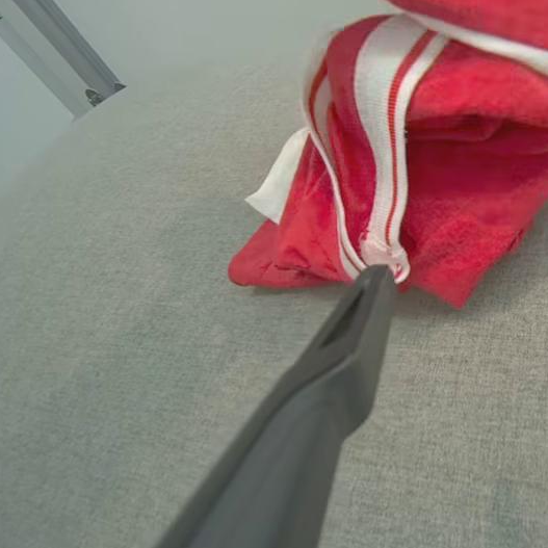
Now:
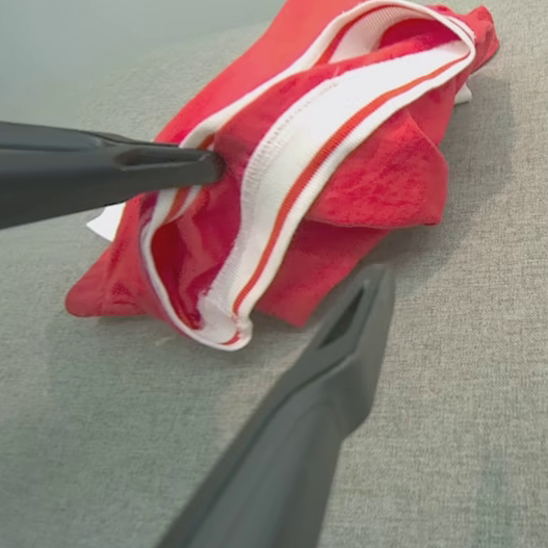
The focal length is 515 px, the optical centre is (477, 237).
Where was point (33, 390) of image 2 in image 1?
[189, 351]
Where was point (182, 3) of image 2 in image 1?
[301, 4]
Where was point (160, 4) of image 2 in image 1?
[281, 4]
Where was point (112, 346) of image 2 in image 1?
[267, 316]
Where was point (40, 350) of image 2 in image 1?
[195, 314]
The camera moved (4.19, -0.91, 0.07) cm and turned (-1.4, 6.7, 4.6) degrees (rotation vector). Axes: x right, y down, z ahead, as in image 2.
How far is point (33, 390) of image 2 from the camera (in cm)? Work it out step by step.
Same point in image 1: (189, 351)
Lens distortion: too large to triangulate
Estimated depth ≈ 22.6 cm
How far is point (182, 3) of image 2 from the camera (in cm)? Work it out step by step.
Same point in image 1: (301, 4)
Lens distortion: too large to triangulate
Estimated depth ≈ 73.6 cm
